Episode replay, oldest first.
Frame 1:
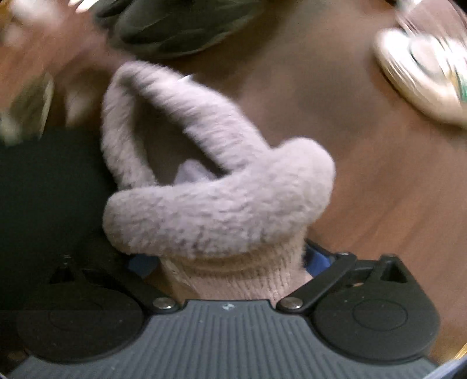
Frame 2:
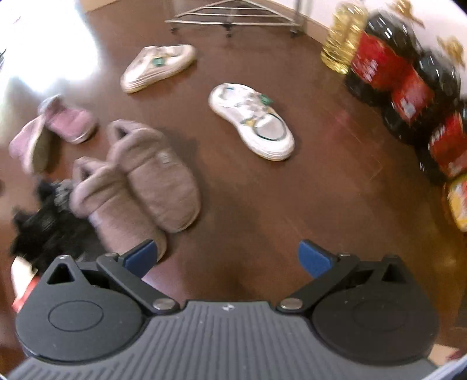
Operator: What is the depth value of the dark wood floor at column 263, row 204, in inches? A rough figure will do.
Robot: ~18 inches
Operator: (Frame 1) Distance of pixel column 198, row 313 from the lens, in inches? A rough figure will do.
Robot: ~2 inches
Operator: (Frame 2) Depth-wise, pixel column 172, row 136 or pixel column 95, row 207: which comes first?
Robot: Pixel column 95, row 207
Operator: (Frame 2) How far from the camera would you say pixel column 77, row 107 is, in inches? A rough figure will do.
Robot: ~23 inches
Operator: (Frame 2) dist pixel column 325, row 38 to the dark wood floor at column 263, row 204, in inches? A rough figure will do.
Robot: ~25 inches
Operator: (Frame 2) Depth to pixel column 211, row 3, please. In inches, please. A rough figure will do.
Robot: ~31 inches
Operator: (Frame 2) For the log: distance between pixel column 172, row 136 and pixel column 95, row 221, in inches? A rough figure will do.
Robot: ~11 inches
